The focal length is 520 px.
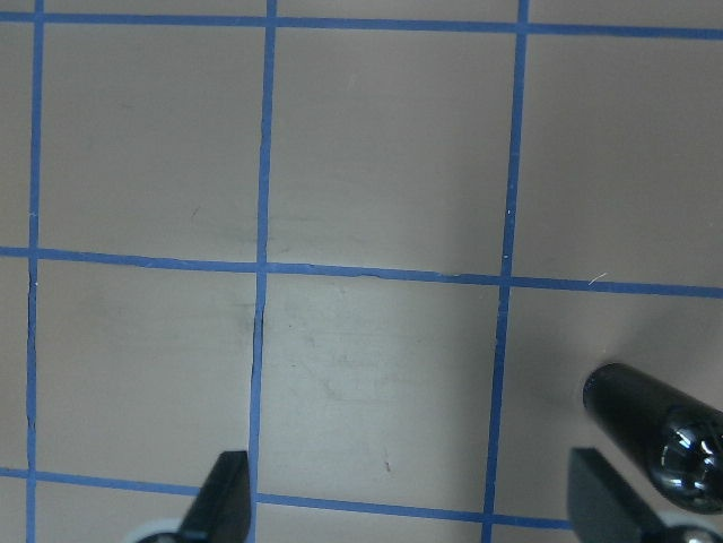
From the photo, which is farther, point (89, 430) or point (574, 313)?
point (89, 430)

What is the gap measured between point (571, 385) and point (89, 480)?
0.509m

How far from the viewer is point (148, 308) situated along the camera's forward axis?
1.763ft

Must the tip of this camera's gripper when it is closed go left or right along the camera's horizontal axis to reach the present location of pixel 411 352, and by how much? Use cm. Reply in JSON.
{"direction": "right", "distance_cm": 3.3}

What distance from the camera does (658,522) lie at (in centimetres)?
11.2

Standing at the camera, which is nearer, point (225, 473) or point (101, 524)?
point (225, 473)

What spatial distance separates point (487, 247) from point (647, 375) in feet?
0.600

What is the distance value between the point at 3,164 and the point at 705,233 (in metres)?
0.702

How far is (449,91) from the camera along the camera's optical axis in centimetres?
50.2

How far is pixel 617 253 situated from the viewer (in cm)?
50.1

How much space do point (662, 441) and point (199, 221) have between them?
1.450 ft

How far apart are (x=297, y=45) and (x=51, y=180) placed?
28.8cm

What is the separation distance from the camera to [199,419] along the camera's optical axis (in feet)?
1.775

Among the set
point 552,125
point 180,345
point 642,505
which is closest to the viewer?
point 642,505

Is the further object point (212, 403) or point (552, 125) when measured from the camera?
point (212, 403)

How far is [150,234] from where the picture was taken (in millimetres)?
532

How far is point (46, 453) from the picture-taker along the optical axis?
0.555 meters

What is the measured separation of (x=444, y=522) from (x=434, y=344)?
18.2 cm

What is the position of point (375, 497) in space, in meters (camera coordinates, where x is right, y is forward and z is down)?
(0.009, 0.533, 0.231)

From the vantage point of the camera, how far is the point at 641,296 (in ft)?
1.647

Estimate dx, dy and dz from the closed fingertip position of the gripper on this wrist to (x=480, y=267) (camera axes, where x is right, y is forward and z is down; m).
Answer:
(0.100, 0.350, -0.062)

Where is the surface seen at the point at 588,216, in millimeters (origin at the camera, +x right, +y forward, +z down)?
(212, 500, -52)

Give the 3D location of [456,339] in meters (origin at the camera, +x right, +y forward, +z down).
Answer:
(0.090, 0.517, 0.068)

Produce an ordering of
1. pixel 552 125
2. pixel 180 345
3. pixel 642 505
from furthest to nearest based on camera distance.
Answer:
pixel 180 345, pixel 552 125, pixel 642 505

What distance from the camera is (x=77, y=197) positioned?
0.535m

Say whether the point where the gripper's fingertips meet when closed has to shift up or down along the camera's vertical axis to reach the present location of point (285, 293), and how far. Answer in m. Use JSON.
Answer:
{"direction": "up", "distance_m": 0.036}

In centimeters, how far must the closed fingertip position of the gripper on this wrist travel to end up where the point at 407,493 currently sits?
40.7
